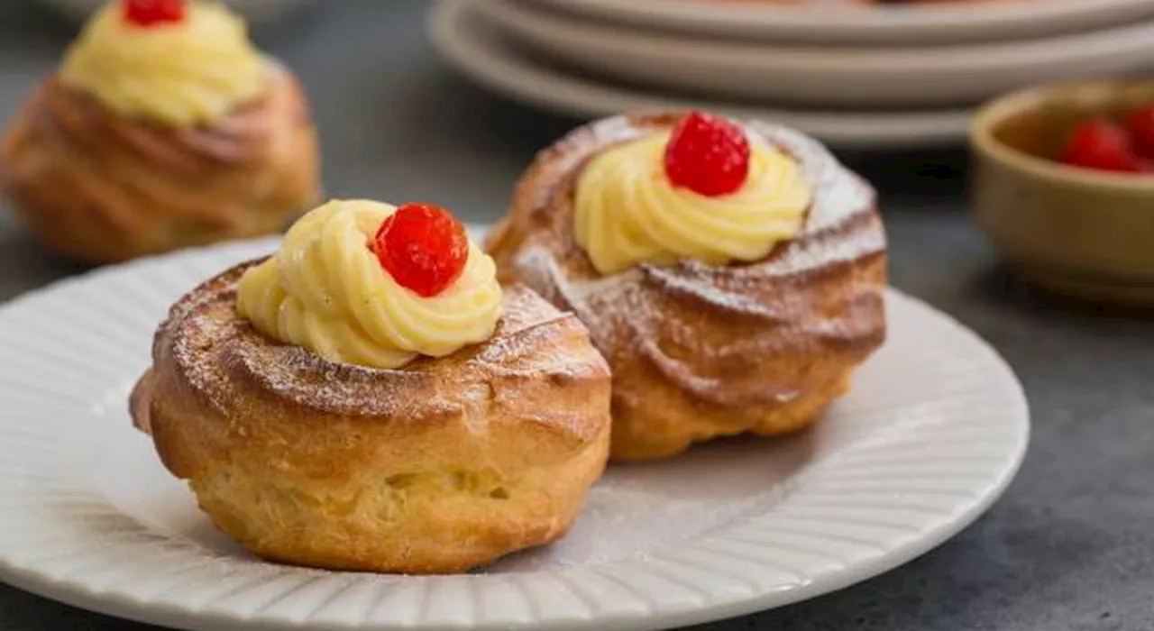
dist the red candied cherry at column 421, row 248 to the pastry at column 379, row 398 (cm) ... 3.0
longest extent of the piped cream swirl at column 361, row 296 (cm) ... 4.4
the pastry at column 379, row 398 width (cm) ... 7.8
